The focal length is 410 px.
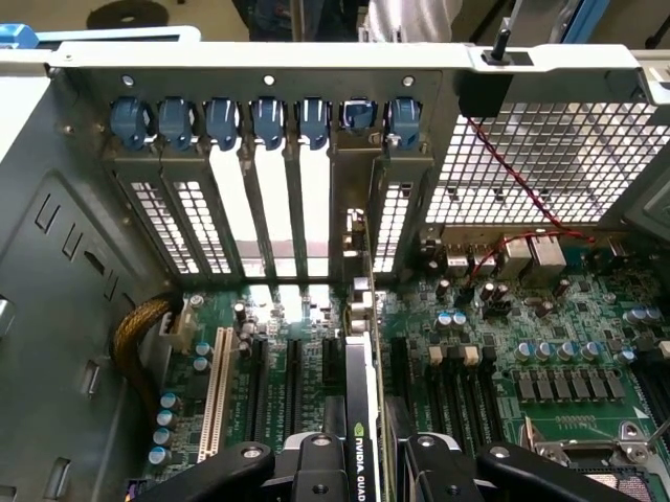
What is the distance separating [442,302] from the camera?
0.27 m

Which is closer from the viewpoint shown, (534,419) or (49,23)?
(534,419)

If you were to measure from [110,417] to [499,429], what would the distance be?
0.20m

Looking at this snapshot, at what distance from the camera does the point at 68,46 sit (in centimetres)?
15.4

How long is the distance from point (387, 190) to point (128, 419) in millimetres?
174

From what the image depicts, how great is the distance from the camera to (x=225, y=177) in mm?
195

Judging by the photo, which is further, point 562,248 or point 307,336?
point 562,248

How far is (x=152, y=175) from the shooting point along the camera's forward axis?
0.19 m

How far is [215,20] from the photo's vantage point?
2090 millimetres

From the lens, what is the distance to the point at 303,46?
15.9 centimetres

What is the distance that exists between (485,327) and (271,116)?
7.10 inches

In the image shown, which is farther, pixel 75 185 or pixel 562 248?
pixel 562 248

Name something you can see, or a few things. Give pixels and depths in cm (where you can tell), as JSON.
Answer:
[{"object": "blue retention clips", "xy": [268, 121], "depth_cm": 17.6}, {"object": "gpu", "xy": [360, 397]}]

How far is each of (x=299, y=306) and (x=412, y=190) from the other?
0.354 feet

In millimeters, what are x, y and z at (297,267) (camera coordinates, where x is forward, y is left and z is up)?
(260, 23, -7)

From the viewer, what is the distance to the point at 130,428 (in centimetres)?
20.8

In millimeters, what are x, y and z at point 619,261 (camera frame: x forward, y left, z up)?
(271, -189, -4)

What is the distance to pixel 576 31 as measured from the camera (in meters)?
0.33
